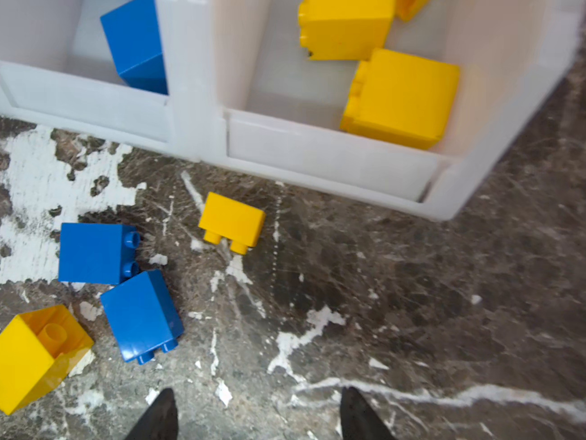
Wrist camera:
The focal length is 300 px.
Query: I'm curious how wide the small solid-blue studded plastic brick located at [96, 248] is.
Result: 43 millimetres
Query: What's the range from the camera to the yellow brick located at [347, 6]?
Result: 138 millimetres
